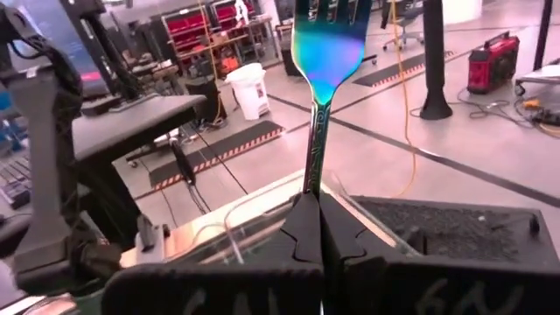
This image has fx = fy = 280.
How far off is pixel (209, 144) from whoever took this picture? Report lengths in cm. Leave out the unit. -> 318.0
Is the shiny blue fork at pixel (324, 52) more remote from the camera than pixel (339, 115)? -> nope
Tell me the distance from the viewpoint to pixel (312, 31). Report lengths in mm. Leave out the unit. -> 103
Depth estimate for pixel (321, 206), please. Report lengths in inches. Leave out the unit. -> 3.6
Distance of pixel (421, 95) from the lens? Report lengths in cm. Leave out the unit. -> 310.1
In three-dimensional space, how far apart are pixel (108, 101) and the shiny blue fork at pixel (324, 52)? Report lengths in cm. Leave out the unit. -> 120.1
